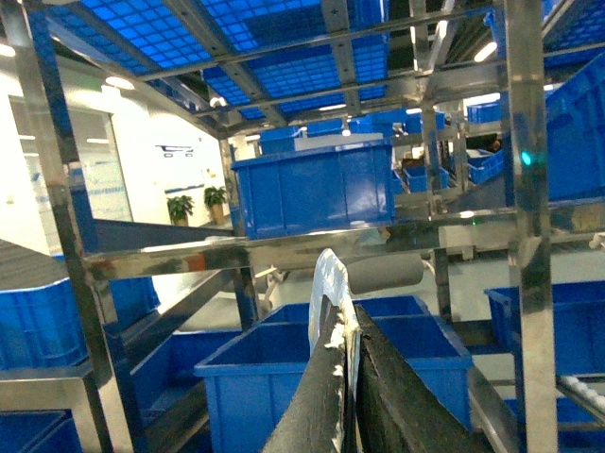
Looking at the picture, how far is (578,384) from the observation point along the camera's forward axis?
2.772 ft

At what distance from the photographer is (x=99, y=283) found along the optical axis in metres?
0.613

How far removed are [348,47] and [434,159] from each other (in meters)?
0.530

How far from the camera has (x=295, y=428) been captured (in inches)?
2.43

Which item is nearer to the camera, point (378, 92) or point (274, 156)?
point (274, 156)

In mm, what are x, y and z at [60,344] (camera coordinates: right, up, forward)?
(-474, -207, 708)

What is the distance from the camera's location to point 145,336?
2.691 feet

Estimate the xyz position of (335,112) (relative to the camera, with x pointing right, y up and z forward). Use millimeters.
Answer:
(66, 374, 1161)

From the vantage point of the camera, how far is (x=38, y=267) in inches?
38.36

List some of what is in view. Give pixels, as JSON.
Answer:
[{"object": "flower gift bag", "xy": [326, 274]}]

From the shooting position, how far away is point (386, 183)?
2.609 ft

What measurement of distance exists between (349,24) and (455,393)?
0.687 meters

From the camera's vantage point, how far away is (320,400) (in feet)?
0.219

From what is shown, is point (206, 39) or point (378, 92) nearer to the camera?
point (206, 39)

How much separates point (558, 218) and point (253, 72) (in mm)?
704

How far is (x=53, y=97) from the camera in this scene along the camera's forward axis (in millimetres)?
560

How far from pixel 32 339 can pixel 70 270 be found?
23.0 cm

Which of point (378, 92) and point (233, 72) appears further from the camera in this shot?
point (378, 92)
